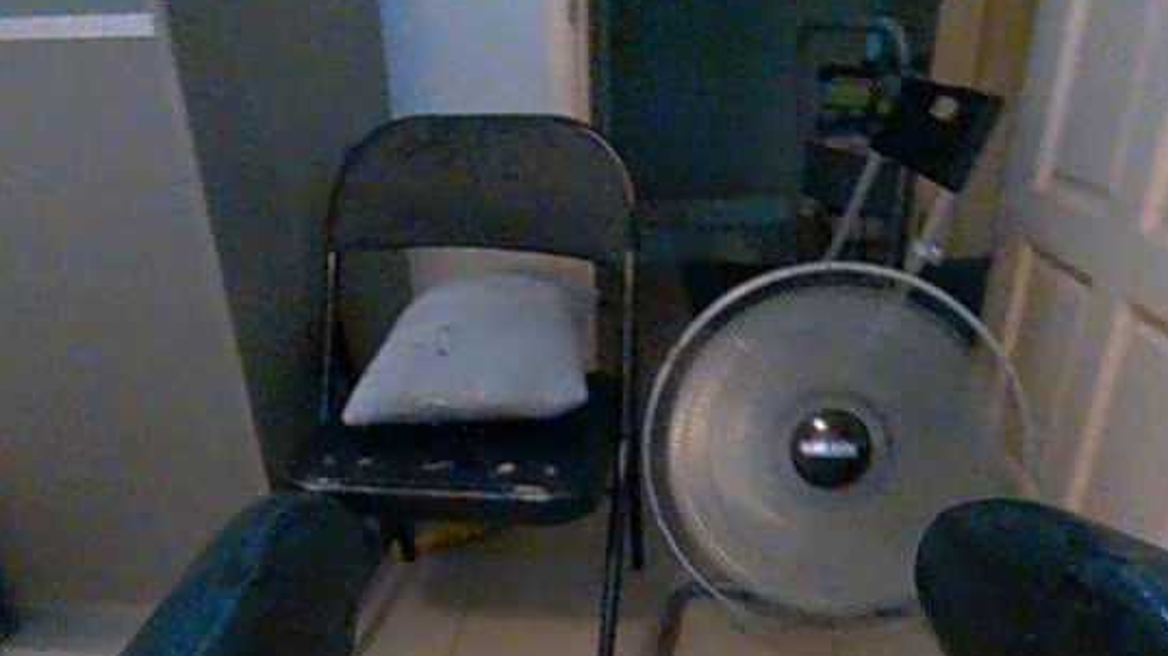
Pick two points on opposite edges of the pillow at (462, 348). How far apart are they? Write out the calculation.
Physical size ≈ 23.7 cm
Edge pixels: (378, 351), (582, 344)
Size in the image = √((582 − 378)² + (351 − 344)²) = 204 px
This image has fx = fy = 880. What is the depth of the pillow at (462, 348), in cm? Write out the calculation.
Depth = focal length × physical size ÷ size in the image = 880 × 23.7 ÷ 204 = 102.2 cm
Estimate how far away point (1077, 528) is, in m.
0.081
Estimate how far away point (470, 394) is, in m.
0.970
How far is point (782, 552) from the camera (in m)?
1.048
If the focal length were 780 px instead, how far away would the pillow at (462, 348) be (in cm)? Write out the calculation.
Depth = focal length × physical size ÷ size in the image = 780 × 23.7 ÷ 204 = 90.6 cm
